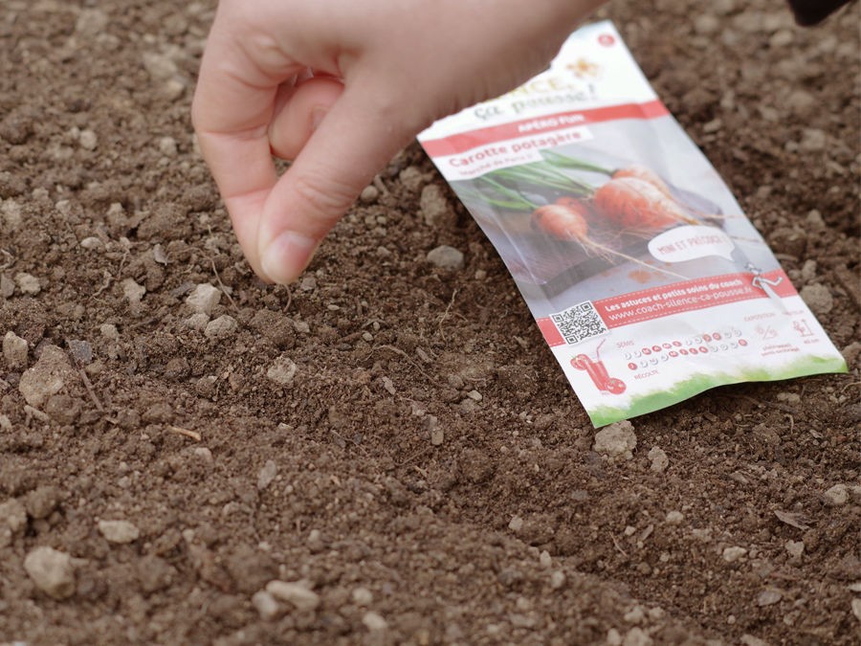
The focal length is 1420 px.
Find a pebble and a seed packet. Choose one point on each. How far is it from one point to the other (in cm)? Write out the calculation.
Pebble: pixel (46, 376), depth ≈ 45.2 cm
Seed packet: pixel (623, 236), depth ≈ 51.8 cm
Gap in the image plane ≈ 19.9 cm
Depth gap = 51.8 - 45.2 = 6.6 cm
Straight-line distance = √(gap in the image plane² + depth gap²) = √(19.9² + 6.6²) = 21.0 cm
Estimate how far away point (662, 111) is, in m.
0.576
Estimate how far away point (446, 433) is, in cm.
46.4
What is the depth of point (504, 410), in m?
0.476
